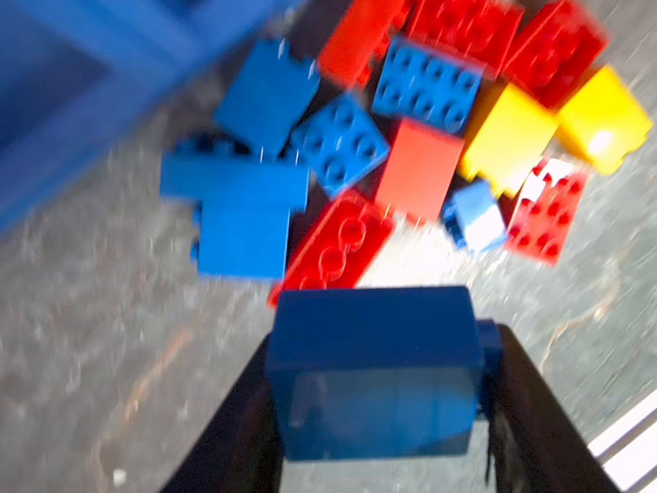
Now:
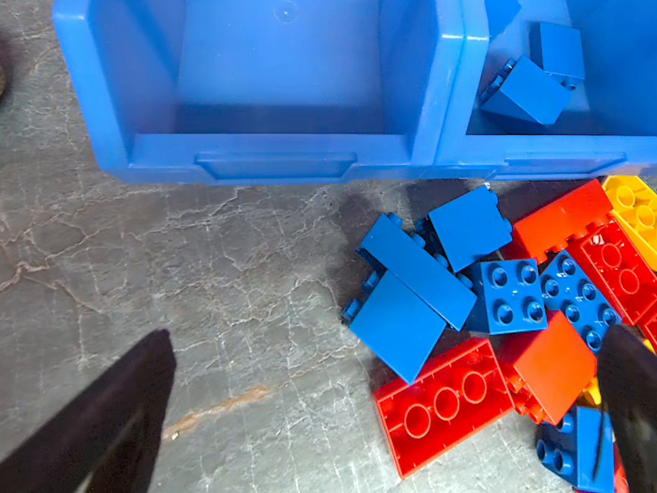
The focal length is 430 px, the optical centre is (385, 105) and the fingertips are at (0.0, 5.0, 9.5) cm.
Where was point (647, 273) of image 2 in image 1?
[495, 10]
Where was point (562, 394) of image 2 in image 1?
[432, 194]
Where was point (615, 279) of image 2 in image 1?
[462, 37]
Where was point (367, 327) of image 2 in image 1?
[213, 262]
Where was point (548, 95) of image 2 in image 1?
out of view
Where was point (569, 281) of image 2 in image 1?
[410, 72]
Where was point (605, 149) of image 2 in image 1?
out of view
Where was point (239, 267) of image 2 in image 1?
[89, 264]
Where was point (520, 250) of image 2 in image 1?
[331, 89]
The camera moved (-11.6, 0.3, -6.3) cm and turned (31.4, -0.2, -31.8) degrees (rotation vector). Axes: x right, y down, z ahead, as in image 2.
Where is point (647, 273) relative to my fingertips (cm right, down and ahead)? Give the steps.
Same point in image 1: (495, 10)
Lens distortion: small
With the camera's turn undone = (495, 10) rotated by (-31.4, 0.2, 31.8) degrees = (472, 321)
Parallax in x = 472 - 647 = -175 px
Pixels from centre = 472 - 385 = 87 px
Depth = (focal length * move right - pixels from centre * move ahead) / parallax = (430 * (-11.6) - 87 * (-6.3)) / (-175) = (-4988 - (-548.1)) / (-175) = -4439.9 / (-175) = 25.4 cm
Right of the camera ≈ 15.5 cm
Down from the camera ≈ 9.3 cm
Offset = (right, down, depth) - fingertips = (15.5, 9.3, 25.4) - (0.0, 5.0, 9.5) = (15.5, 4.3, 15.9) cm
If I closed now, would that point be between the fingertips? no
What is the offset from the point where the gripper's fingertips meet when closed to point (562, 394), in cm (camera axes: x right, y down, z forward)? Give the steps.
Same point in image 1: (432, 194)
Lens distortion: small
With the camera's turn undone = (432, 194) rotated by (-31.4, 0.2, 31.8) degrees = (297, 510)
Parallax in x = 297 - 562 = -265 px
Pixels from centre = 297 - 385 = -88 px
Depth = (focal length * move right - pixels from centre * move ahead) / parallax = (430 * (-11.6) - (-88) * (-6.3)) / (-265) = (-4988 - 554.4) / (-265) = -5542.4 / (-265) = 20.9 cm
Right of the camera ≈ 8.6 cm
Down from the camera ≈ 13.2 cm
Offset = (right, down, depth) - fingertips = (8.6, 13.2, 20.9) - (0.0, 5.0, 9.5) = (8.6, 8.2, 11.4) cm
If I closed now, would that point be between the fingertips? no
